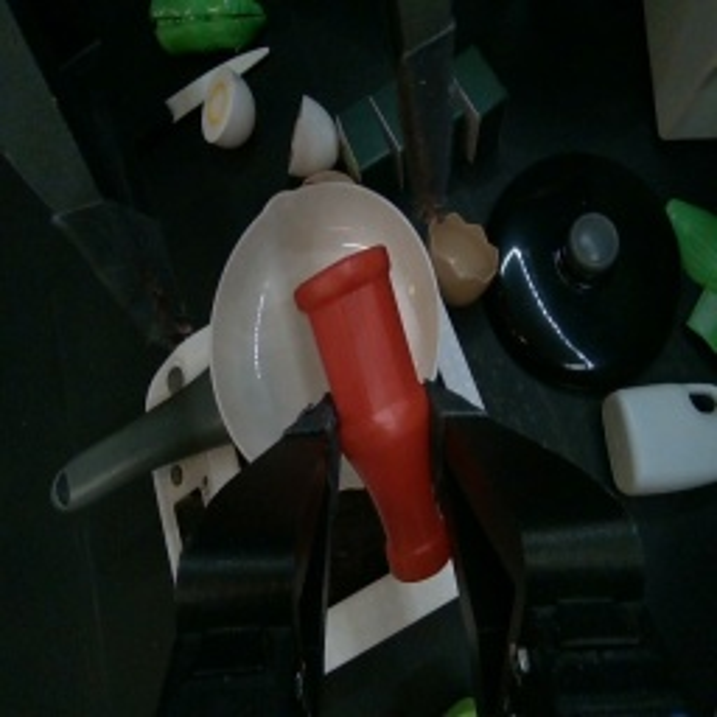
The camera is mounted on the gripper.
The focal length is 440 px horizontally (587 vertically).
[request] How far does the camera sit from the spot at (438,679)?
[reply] Roughly 0.265 metres.
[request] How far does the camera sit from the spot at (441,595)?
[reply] Roughly 0.242 metres.
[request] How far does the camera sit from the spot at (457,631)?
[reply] Roughly 0.270 metres.
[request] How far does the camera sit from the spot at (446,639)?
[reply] Roughly 0.269 metres.
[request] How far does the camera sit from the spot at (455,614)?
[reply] Roughly 0.272 metres.
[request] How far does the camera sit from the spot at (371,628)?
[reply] Roughly 0.240 metres.
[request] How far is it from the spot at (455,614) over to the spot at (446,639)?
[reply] Roughly 0.012 metres.
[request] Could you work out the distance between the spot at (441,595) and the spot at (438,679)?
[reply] Roughly 0.054 metres.
